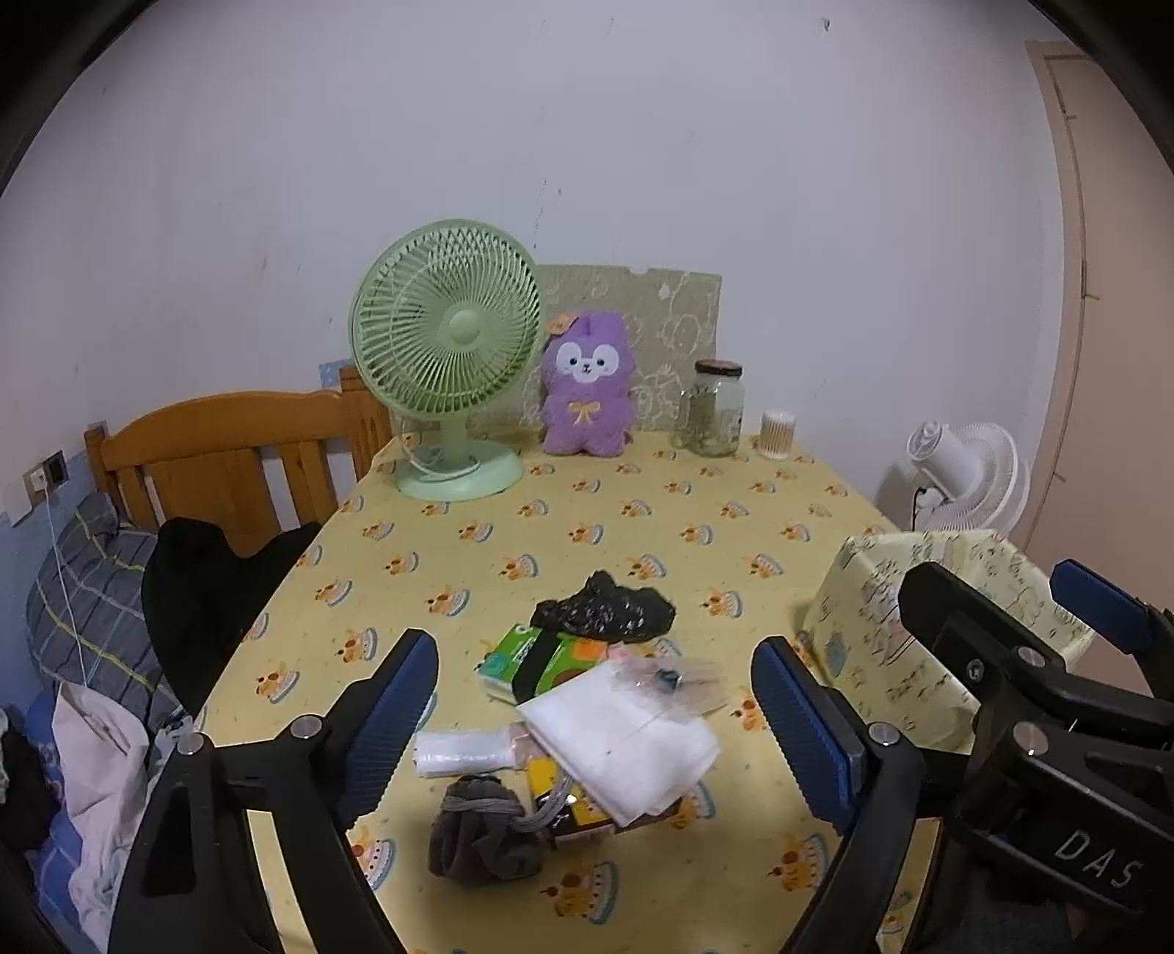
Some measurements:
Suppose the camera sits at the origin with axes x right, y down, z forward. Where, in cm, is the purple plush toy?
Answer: -0.4, -21.3, 61.9
